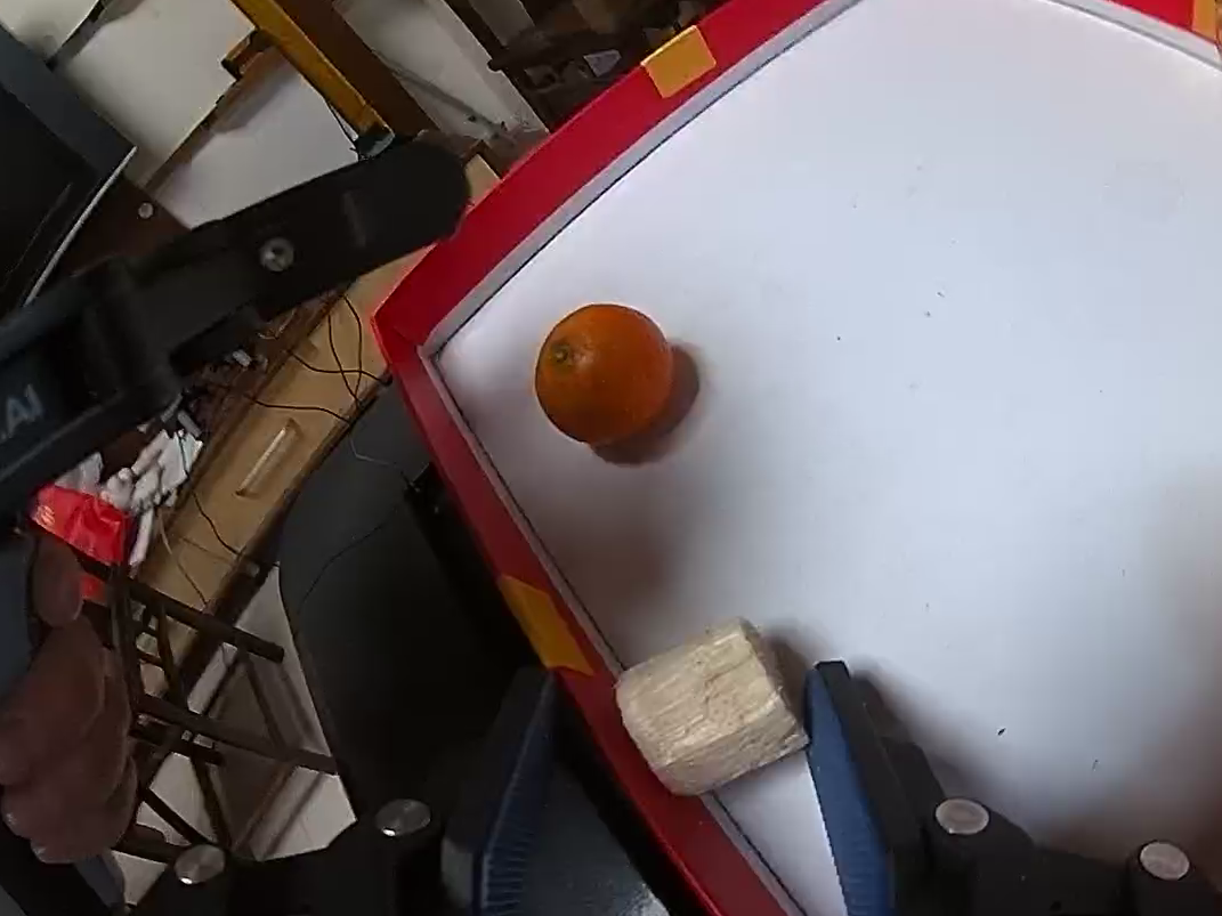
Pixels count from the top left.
Relative to the red-rimmed white tray at (x=1061, y=322), tell me if the round brown fruit at (x=605, y=357) is right or left in the image. Left.
For grasp planning: is the width of the round brown fruit at (x=605, y=357) less than 5.8 centimetres? Answer yes or no. Yes.
